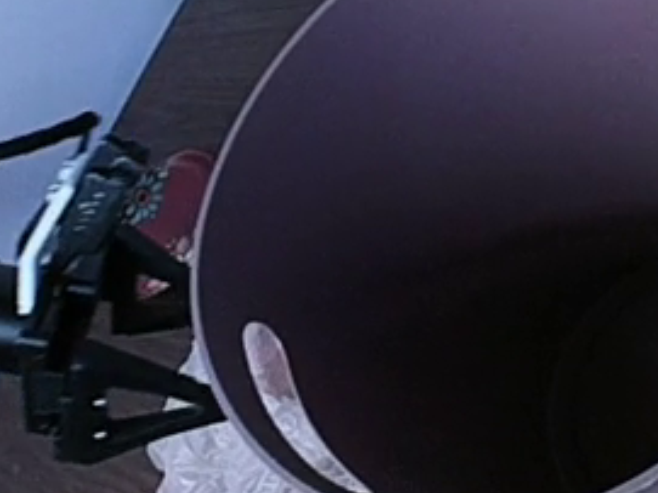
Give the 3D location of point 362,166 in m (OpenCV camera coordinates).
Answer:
(0.014, -0.034, 0.345)

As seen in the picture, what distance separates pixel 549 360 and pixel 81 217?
0.910 feet

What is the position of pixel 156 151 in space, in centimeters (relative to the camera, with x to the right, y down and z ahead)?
(-18.6, -9.9, 87.3)

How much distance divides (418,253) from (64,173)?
0.547ft

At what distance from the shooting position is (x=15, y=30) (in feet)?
2.946

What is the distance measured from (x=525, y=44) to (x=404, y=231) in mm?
99

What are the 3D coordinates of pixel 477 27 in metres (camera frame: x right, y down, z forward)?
(0.060, -0.089, 0.325)

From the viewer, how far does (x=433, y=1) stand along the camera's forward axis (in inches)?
12.43

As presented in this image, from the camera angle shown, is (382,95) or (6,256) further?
(6,256)

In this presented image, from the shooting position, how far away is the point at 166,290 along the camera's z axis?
18.57 inches

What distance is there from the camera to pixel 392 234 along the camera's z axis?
1.195ft

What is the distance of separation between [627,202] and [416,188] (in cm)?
12.9

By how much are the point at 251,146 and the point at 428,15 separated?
89mm

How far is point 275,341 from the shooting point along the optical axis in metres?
0.306

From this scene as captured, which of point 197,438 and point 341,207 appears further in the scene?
point 197,438

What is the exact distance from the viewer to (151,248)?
0.453m

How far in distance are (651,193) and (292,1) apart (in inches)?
21.62

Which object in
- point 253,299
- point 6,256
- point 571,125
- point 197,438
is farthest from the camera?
point 6,256

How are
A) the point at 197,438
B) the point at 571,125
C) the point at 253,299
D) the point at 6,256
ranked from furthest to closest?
the point at 6,256 > the point at 197,438 > the point at 571,125 > the point at 253,299

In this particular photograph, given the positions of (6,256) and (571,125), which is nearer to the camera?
(571,125)

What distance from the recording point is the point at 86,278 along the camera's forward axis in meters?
0.397

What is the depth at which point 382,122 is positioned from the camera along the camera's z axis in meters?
0.341

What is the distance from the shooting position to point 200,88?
877 mm
